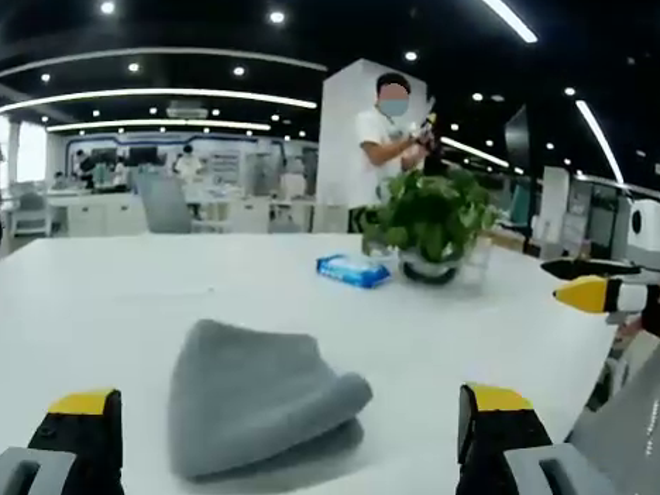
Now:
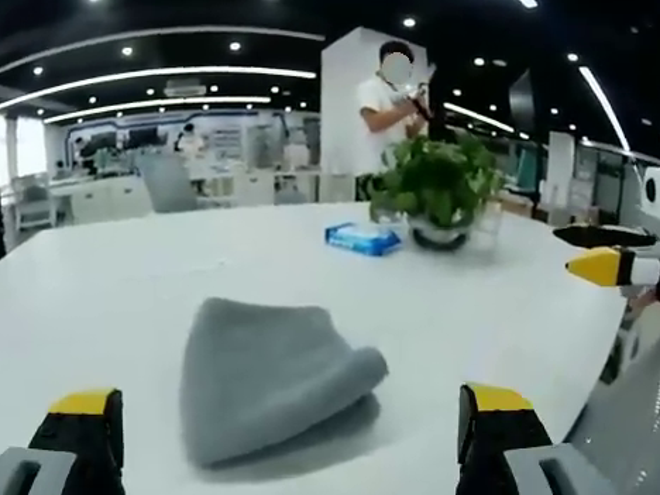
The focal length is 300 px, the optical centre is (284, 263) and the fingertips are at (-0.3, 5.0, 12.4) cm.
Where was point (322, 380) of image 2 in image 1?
[306, 403]
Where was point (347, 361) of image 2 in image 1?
[331, 387]
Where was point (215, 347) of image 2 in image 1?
[205, 365]
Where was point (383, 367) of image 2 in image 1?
[367, 393]
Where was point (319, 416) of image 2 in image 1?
[301, 437]
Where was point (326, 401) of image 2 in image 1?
[309, 423]
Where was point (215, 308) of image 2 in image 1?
[207, 328]
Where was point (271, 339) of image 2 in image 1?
[259, 361]
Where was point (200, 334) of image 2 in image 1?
[192, 352]
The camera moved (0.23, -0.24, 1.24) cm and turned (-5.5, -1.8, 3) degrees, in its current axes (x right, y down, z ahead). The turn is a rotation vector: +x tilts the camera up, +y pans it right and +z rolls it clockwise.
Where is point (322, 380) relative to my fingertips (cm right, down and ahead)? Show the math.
In image 1: (306, 403)
Lens distortion: too large to triangulate
Depth ≈ 23.1 cm
Right of the camera ≈ 3.1 cm
Down from the camera ≈ 9.6 cm
Offset = (right, down, depth) - fingertips = (3.1, 9.6, 23.1) - (-0.3, 5.0, 12.4) = (3.4, 4.6, 10.7) cm
Would the fingertips close on that exact spot? no
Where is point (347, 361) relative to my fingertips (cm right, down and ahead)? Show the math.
In image 1: (331, 387)
Lens distortion: too large to triangulate
Depth ≈ 23.8 cm
Right of the camera ≈ 5.3 cm
Down from the camera ≈ 8.2 cm
Offset = (right, down, depth) - fingertips = (5.3, 8.2, 23.8) - (-0.3, 5.0, 12.4) = (5.6, 3.2, 11.4) cm
Would the fingertips close on that exact spot? no
